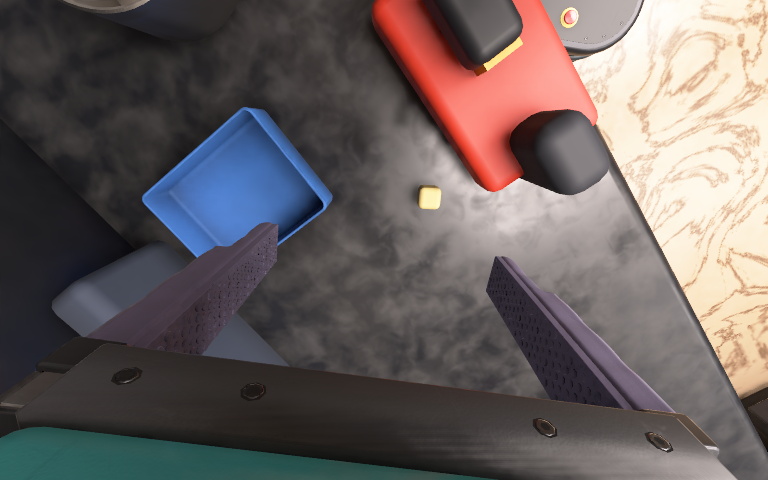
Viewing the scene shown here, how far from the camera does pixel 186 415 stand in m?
0.060

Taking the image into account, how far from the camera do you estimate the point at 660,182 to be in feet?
4.398

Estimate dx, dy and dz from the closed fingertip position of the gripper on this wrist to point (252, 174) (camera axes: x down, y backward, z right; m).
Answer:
(-0.089, -0.202, -0.157)

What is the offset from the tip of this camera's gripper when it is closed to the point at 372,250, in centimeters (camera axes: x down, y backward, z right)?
(0.2, -23.6, -1.6)

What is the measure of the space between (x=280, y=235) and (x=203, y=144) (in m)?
0.133

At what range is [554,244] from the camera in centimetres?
44.0

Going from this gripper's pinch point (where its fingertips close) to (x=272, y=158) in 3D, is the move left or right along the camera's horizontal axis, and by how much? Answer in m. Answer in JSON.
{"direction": "left", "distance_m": 0.131}

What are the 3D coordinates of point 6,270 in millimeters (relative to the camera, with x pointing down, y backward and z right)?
(28, -312, -341)

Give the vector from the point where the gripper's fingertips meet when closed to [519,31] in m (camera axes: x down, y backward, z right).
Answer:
(-0.177, -0.067, 0.107)

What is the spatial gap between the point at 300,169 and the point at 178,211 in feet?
0.550

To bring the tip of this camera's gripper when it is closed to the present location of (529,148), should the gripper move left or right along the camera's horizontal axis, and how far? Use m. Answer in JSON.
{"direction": "right", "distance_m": 0.124}

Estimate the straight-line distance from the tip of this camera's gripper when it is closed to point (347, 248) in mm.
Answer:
240

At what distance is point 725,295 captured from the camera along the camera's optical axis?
1494 mm

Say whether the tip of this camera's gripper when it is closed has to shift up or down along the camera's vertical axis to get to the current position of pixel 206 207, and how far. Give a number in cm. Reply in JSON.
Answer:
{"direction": "up", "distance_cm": 5.1}

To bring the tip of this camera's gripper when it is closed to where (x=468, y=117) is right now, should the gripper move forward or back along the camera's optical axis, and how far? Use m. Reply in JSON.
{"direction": "forward", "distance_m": 0.126}

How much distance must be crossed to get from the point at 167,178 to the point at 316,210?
16.0cm

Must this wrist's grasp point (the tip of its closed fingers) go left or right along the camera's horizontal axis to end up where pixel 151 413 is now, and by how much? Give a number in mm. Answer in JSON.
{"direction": "left", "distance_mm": 41}

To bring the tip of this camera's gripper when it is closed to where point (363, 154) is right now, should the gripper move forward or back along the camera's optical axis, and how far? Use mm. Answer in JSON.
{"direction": "forward", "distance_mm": 197}

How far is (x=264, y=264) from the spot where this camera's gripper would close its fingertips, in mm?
69

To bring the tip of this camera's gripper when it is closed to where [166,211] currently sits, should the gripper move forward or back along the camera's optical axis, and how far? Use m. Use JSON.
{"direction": "forward", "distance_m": 0.185}
